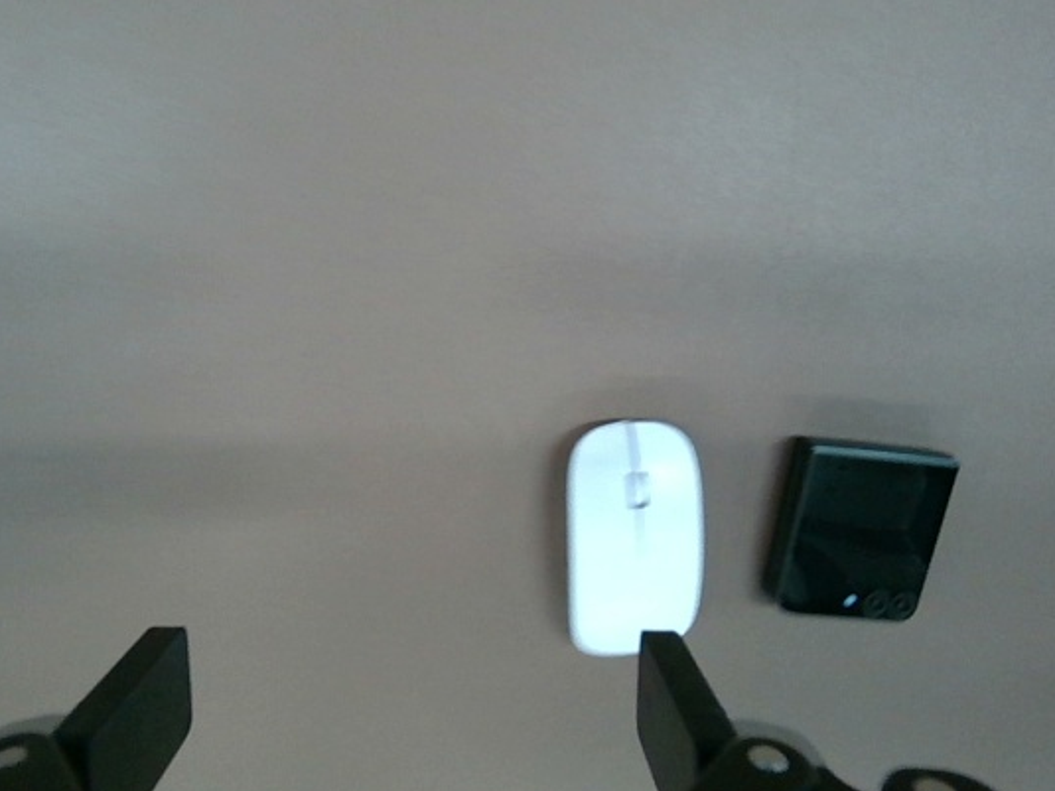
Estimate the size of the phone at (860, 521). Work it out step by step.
True span ≈ 8.5 cm
Edge pixels: (842, 616), (876, 444)
Span in pixels = √((876 − 842)² + (616 − 444)²) = 175 px
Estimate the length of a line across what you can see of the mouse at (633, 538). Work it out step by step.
True span ≈ 6.0 cm
Edge pixels: (567, 539), (705, 537)
Span in pixels = √((705 − 567)² + (539 − 537)²) = 138 px
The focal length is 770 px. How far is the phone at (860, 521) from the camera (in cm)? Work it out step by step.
Distance from the camera = focal length × true span / span in pixels = 770 × 8.5 / 175 = 37.4 cm
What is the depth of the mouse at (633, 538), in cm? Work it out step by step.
Distance from the camera = focal length × true span / span in pixels = 770 × 6.0 / 138 = 33.5 cm
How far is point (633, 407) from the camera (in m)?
0.339
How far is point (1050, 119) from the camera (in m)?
0.326
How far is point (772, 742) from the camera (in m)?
0.108
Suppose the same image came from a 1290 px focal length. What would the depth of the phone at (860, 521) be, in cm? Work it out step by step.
Distance from the camera = focal length × true span / span in pixels = 1290 × 8.5 / 175 = 62.7 cm
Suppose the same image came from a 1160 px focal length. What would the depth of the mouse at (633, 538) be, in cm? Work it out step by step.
Distance from the camera = focal length × true span / span in pixels = 1160 × 6.0 / 138 = 50.4 cm
